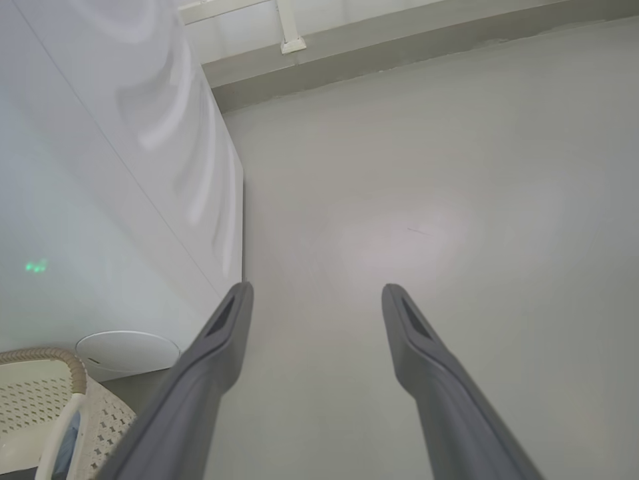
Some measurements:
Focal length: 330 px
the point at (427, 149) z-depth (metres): 0.68
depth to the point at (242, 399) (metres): 0.39
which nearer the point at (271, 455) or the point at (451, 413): point at (451, 413)
